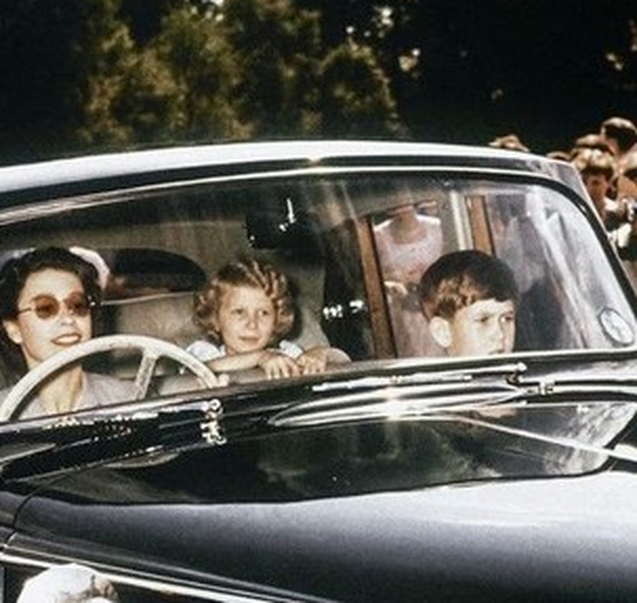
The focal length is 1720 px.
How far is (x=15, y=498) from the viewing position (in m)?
3.18

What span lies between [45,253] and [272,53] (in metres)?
41.8

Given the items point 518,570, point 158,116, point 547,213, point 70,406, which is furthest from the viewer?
point 158,116

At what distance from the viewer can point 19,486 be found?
3219 millimetres

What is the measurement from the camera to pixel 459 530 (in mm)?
2740

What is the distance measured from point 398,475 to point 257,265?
105 cm

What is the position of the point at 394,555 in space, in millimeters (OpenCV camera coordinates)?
(120, 405, 2724)

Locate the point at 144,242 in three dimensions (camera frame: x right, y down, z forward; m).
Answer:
(-0.39, -0.13, 3.85)

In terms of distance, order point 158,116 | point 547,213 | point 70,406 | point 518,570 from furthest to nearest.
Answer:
point 158,116, point 547,213, point 70,406, point 518,570

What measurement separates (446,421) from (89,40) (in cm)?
3655

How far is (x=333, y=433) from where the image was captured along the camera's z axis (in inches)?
128

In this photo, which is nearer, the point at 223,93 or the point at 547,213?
the point at 547,213

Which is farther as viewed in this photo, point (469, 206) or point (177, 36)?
point (177, 36)

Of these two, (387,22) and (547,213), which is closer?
(547,213)

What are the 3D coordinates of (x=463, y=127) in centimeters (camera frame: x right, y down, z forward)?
(393, -473, 4665)

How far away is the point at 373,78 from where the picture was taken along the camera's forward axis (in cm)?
4597

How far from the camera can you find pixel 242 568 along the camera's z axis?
111 inches

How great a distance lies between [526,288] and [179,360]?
887mm

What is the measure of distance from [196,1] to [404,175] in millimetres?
48073

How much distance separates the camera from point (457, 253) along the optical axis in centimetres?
393

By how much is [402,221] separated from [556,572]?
1647mm

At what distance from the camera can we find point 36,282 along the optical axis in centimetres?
367

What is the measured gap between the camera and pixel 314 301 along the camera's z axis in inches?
161
